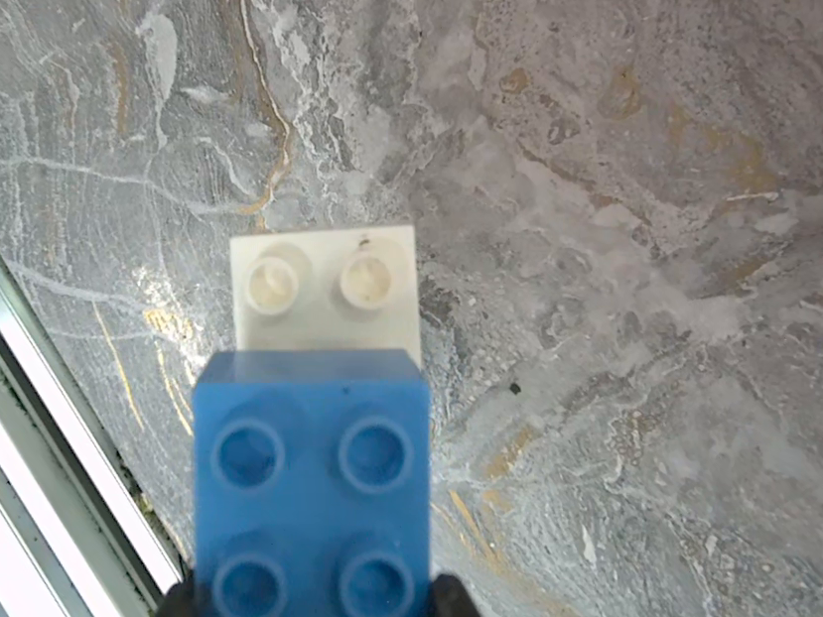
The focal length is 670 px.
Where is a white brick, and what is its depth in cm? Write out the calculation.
Location: (323, 289)
Endpoints: (233, 306), (417, 296)
Size in the image = √((417 − 233)² + (306 − 296)²) = 184 px
Real size ≈ 3.1 cm
Distance = focal length × real size ÷ size in the image = 670 × 3.1 ÷ 184 = 11.3 cm
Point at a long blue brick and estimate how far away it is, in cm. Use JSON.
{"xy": [311, 445], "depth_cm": 8.5}
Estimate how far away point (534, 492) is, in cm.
22.4
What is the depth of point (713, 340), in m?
0.214
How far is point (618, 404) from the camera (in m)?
0.219
